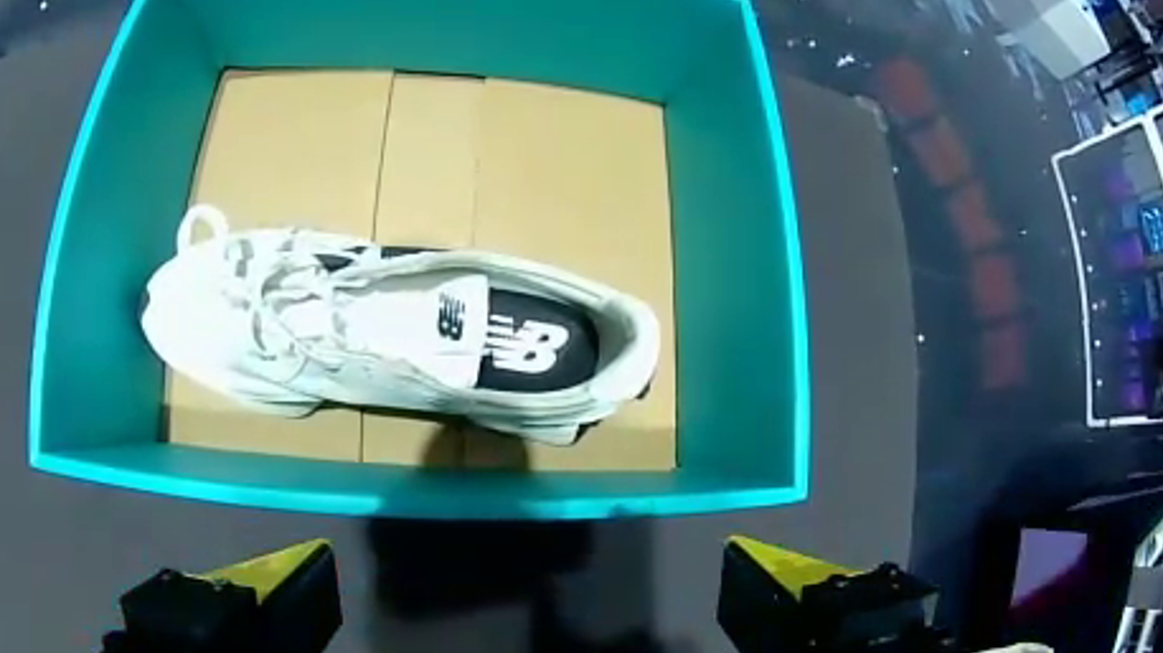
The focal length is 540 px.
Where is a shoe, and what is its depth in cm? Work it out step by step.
Position in the image: (283, 318)
Edge pixels: (388, 407), (413, 249)
Apparent span = sqrt((413 - 388)**2 + (407 - 249)**2) = 160 px
Real span ~ 7.5 cm
Depth = focal length * real span / apparent span = 540 * 7.5 / 160 = 25.3 cm
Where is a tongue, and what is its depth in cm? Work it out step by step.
Position in the image: (430, 323)
Edge pixels: (344, 331), (486, 331)
Apparent span = 486 - 344 = 142 px
Real span ~ 6.7 cm
Depth = focal length * real span / apparent span = 540 * 6.7 / 142 = 25.5 cm
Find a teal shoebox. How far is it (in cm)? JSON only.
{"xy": [463, 6], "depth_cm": 28.7}
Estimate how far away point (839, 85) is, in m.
0.450
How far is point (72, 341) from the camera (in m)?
0.196
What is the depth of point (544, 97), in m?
0.372
